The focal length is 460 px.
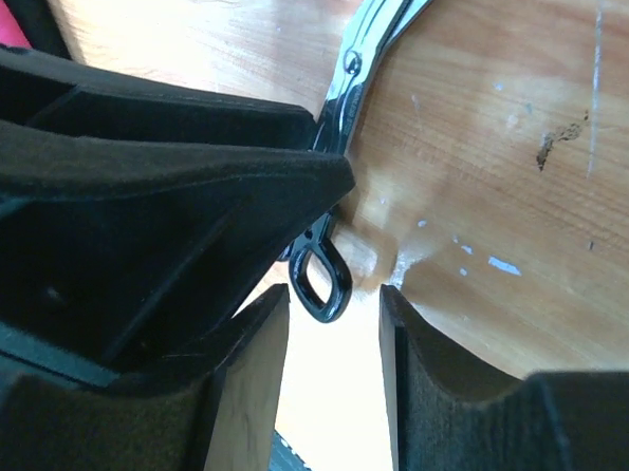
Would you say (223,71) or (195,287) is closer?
(195,287)

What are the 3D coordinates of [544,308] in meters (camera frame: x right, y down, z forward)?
(0.058, 0.018, 0.109)

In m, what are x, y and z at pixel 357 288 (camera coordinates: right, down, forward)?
(0.016, 0.019, 0.166)

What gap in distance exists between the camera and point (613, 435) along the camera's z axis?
0.096 ft

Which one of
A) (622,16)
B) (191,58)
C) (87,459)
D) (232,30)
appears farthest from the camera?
(191,58)

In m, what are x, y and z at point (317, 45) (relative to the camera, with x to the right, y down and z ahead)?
(0.001, -0.056, 0.134)

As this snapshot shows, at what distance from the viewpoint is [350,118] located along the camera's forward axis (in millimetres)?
126

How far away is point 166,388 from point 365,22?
0.093 m

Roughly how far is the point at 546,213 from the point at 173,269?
8.6cm

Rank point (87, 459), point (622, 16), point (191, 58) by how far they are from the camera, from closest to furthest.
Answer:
1. point (87, 459)
2. point (622, 16)
3. point (191, 58)

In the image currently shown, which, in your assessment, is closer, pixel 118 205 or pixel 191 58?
pixel 118 205

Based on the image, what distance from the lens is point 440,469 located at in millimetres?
58

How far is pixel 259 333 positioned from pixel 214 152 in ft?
0.136

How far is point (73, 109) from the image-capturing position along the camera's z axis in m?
0.100

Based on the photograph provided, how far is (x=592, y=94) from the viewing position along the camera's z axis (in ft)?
0.271

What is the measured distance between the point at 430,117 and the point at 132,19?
0.564 feet

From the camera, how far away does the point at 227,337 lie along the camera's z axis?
9.8 cm

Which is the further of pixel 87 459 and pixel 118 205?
pixel 118 205

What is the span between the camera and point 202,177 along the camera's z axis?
98 millimetres

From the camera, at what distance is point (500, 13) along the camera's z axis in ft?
0.295

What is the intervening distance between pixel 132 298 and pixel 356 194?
0.074 metres

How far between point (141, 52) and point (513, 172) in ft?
0.634

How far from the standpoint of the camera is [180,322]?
0.397ft
